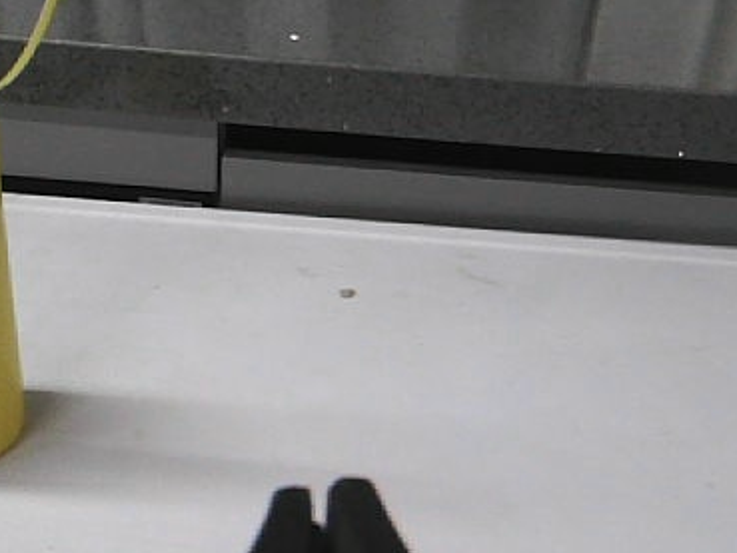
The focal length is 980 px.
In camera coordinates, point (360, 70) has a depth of 54.6 centimetres.
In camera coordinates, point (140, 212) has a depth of 58.2 centimetres.
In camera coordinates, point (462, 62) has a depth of 56.8 centimetres.
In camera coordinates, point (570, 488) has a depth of 39.1 centimetres.
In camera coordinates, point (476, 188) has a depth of 59.4 centimetres.
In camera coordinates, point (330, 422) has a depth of 41.7 centimetres.
